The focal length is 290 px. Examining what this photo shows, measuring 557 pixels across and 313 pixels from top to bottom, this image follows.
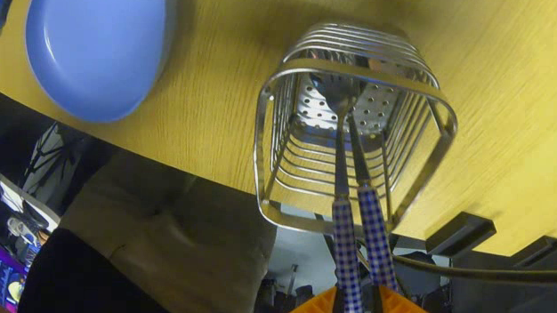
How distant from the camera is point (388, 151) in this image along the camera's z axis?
224 mm

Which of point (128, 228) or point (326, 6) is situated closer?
point (326, 6)

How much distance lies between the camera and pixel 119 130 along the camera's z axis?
1.024ft

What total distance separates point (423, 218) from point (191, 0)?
0.34m

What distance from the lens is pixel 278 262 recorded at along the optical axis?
1.35 metres

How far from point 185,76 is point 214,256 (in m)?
0.26

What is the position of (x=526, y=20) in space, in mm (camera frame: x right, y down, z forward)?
(153, -114, 121)

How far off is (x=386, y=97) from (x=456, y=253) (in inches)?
9.91

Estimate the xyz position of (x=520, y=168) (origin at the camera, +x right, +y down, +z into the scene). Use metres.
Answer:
(0.222, 0.009, 0.204)

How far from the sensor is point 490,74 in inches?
6.31

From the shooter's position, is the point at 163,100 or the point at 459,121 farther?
the point at 163,100

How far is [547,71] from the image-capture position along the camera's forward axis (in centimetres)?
13.7

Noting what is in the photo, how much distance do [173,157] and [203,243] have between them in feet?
0.48

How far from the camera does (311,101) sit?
0.706 feet

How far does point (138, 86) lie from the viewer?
23.6 centimetres

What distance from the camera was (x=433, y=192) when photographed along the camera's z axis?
0.845ft

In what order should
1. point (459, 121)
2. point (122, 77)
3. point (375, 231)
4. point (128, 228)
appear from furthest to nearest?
point (128, 228)
point (122, 77)
point (459, 121)
point (375, 231)

